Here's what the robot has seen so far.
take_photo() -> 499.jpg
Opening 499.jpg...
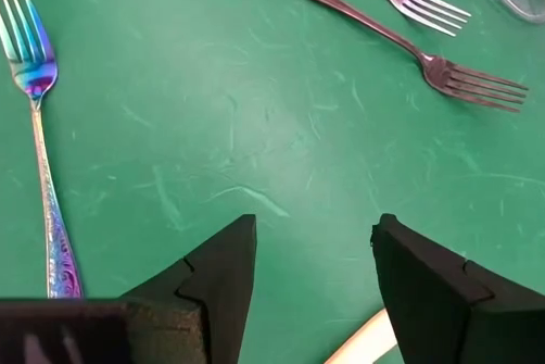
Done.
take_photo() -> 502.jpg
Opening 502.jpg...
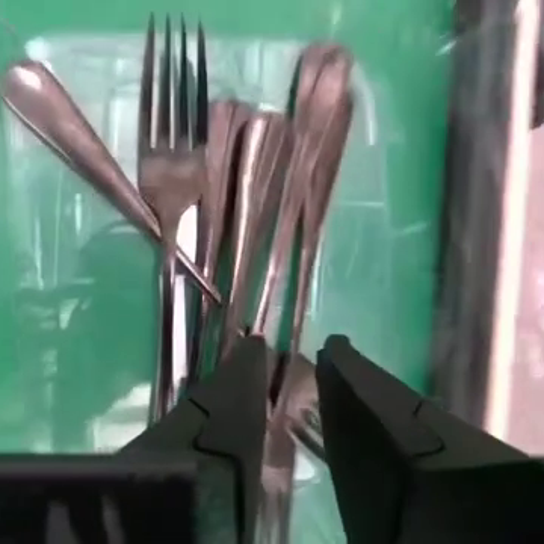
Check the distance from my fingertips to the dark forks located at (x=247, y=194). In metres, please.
0.089 m
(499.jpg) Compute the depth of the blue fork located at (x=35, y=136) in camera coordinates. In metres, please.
0.199 m
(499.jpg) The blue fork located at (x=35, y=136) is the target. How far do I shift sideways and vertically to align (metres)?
0.152 m to the left, 0.004 m up
